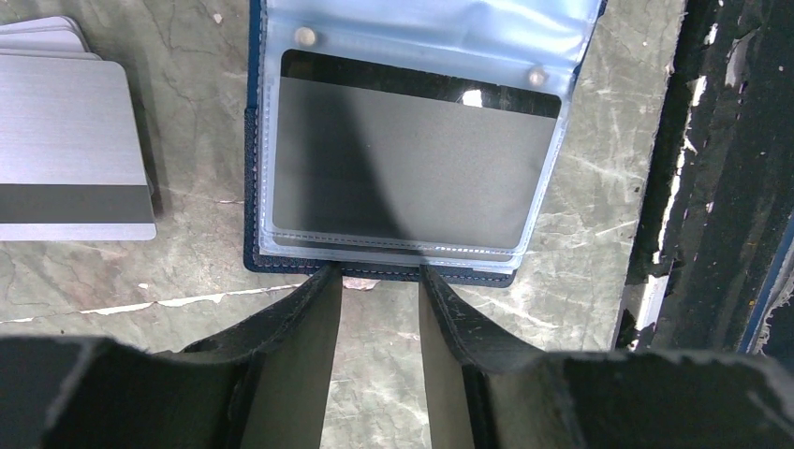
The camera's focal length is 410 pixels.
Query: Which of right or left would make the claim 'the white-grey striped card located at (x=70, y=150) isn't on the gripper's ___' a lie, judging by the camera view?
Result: left
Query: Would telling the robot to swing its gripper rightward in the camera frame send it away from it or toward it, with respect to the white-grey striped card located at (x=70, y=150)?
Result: away from it
